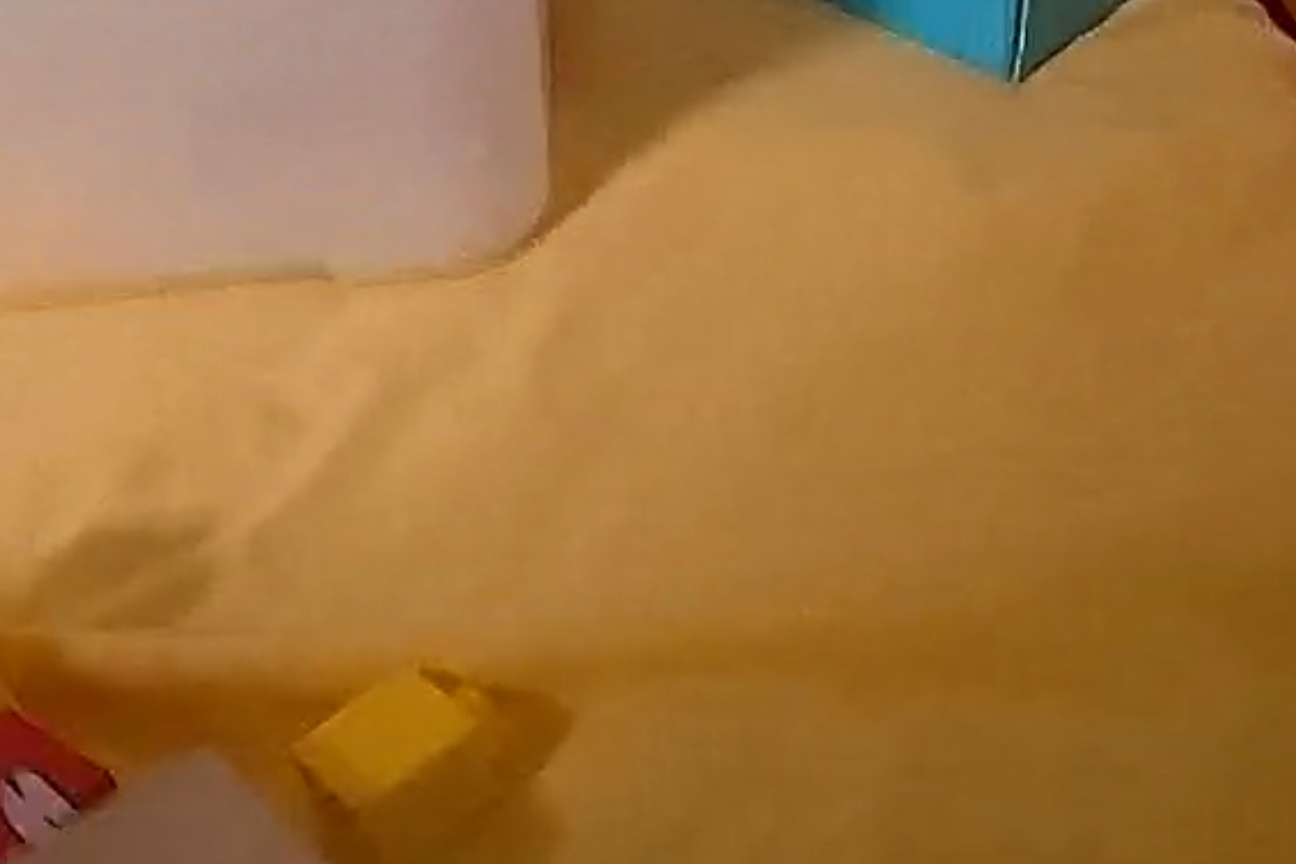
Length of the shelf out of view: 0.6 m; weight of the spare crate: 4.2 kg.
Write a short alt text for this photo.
A yellow-orange surface holds a small yellow block, with parts of other objects at the edges.
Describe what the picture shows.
A close view of a yellow-orange, cloth-like surface shows a small yellow block near the bottom, a large pale object at the upper left, a blue box-like corner at the top, and a red and white item at the lower left.
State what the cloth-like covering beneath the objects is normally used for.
Covering and protecting a surface
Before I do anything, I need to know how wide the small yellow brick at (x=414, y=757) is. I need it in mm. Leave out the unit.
22
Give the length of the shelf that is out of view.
The shelf is 0.6 m long.
